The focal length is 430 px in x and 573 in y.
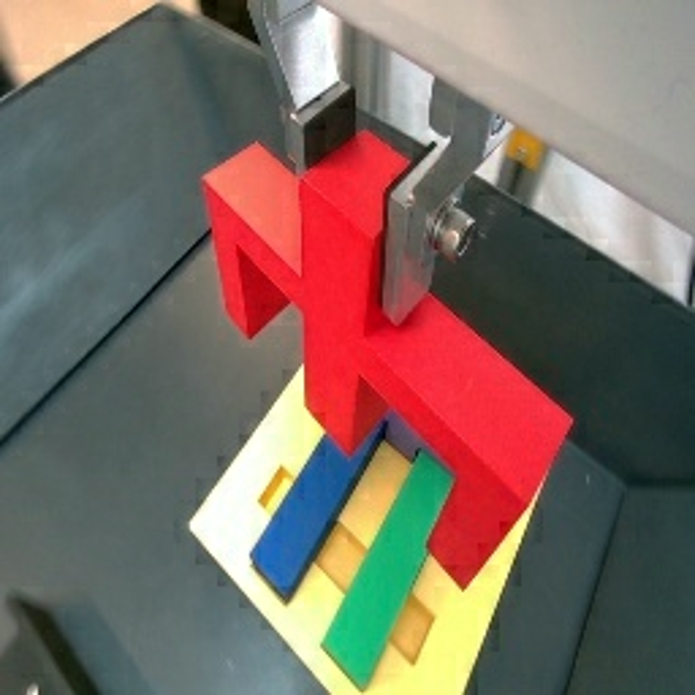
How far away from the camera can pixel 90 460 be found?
43.5cm

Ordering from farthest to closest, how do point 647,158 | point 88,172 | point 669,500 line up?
point 88,172
point 669,500
point 647,158

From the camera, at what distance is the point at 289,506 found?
0.336 meters

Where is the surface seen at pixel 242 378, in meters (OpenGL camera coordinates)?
(-0.109, -0.027, -0.476)

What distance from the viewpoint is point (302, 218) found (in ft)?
0.462

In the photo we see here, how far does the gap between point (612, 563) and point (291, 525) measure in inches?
11.52

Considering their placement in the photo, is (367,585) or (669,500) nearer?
(367,585)

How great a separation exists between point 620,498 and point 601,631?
111 mm

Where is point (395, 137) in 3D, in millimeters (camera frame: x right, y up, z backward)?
(56, 160, -427)

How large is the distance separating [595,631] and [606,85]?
40.5 cm

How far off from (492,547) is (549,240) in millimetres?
294

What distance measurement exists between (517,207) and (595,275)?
0.261 ft

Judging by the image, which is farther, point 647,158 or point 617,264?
point 617,264

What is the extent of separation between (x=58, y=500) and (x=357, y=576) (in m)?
0.311

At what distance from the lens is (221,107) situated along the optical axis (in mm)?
559

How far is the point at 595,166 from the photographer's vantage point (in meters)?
0.066

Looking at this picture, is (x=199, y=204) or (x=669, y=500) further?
(x=199, y=204)

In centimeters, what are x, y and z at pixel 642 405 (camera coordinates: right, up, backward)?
(27.4, -4.0, -38.0)

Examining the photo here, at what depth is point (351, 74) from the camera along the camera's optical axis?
50.3 centimetres

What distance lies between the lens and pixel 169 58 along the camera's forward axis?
0.536 metres

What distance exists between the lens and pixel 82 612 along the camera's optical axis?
37.5cm

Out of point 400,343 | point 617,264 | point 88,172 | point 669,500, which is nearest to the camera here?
point 400,343

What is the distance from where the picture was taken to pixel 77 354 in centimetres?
47.6
